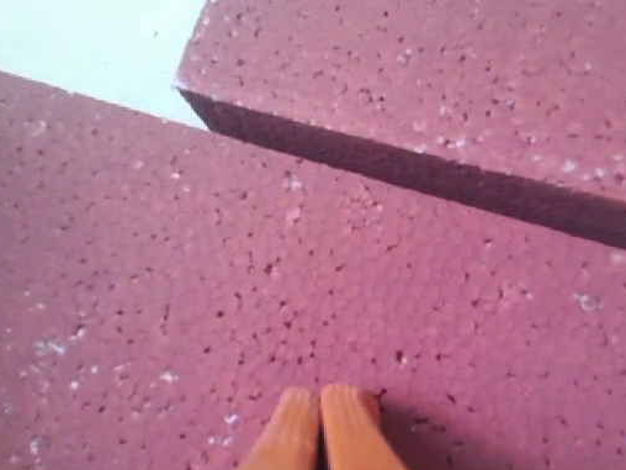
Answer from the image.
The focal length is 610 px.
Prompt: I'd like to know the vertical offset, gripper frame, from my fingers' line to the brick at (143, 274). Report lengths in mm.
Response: 20 millimetres up.

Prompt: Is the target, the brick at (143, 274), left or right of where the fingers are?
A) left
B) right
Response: A)

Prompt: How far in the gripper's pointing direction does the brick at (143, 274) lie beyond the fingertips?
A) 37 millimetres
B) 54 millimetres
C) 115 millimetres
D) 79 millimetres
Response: A)

